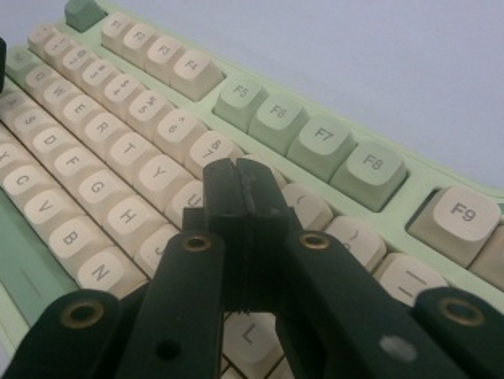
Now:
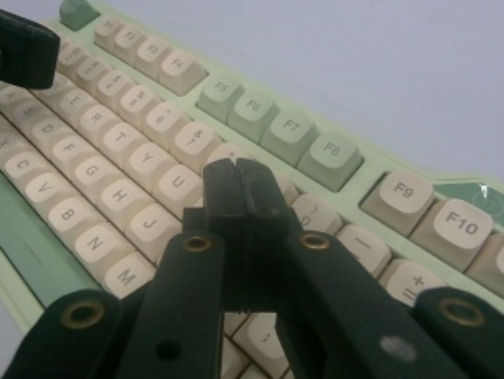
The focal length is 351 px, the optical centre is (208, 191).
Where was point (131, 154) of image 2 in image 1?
[141, 167]
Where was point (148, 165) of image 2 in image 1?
[160, 180]
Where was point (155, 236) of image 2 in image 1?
hidden
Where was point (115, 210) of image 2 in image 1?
[123, 233]
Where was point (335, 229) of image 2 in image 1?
[379, 258]
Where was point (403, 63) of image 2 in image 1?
[441, 60]
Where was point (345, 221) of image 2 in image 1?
[390, 248]
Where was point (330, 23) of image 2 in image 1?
[357, 18]
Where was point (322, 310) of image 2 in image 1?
on the gripper
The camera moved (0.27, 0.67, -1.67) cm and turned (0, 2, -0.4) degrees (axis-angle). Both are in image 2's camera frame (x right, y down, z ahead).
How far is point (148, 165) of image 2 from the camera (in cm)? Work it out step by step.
Match in image 1: (160, 180)
Lens distortion: small
Without the rotation = (160, 180) rotated by (0, -2, 0.4) degrees = (148, 180)
Parallax in y = 180 - 165 = 15 px
Pixels from centre = 180 - 191 = -11 px
Depth = (focal length × move down - pixels from centre × move ahead) / parallax = (351 × 0.67 - (-11) × (-1.67)) / 15 = (235.17 - 18.37) / 15 = 216.8 / 15 = 14.5 cm
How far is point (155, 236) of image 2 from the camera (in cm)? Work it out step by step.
Match in image 1: hidden, so can't triangulate
Depth ≈ 12.6 cm
